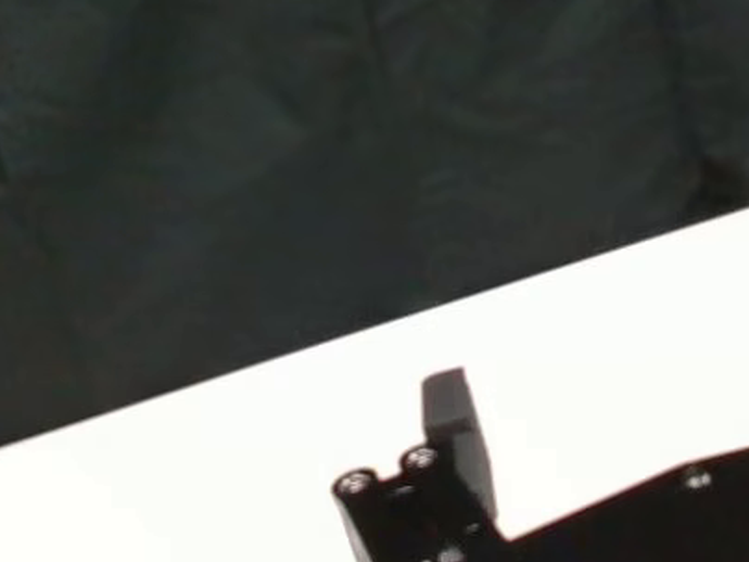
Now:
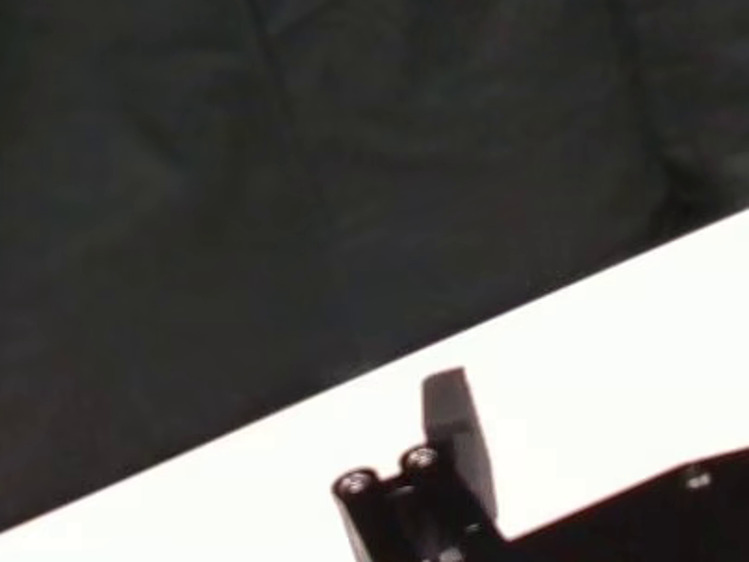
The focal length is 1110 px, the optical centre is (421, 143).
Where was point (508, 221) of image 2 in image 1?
[561, 193]
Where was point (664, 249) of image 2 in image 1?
[692, 228]
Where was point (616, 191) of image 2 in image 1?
[655, 177]
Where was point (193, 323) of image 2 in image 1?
[302, 249]
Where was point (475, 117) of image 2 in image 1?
[538, 105]
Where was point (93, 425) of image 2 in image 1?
[220, 322]
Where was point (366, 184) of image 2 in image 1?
[445, 151]
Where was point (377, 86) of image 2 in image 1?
[459, 73]
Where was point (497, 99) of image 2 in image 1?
[557, 91]
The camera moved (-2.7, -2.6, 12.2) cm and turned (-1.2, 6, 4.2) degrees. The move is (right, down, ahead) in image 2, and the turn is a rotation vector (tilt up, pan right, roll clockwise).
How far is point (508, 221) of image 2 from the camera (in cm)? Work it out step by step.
In image 1: (561, 193)
Lens distortion: small
With the camera's turn undone = (561, 193) rotated by (1.2, -6, -4.2) degrees = (446, 163)
Shift in x = 446 - 508 = -62 px
Pixels from centre = 446 - 421 = 25 px
Depth = (focal length × move right - pixels from centre × move ahead) / shift = (1110 × (-2.7) - 25 × 12.2) / (-62) = (-2997 - 305) / (-62) = -3302 / (-62) = 53.3 cm
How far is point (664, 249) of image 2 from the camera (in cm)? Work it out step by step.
In image 1: (692, 228)
Lens distortion: small
With the camera's turn undone = (692, 228) rotated by (1.2, -6, -4.2) degrees = (576, 188)
Shift in x = 576 - 664 = -88 px
Pixels from centre = 576 - 421 = 155 px
Depth = (focal length × move right - pixels from centre × move ahead) / shift = (1110 × (-2.7) - 155 × 12.2) / (-88) = (-2997 - 1891) / (-88) = -4888 / (-88) = 55.5 cm
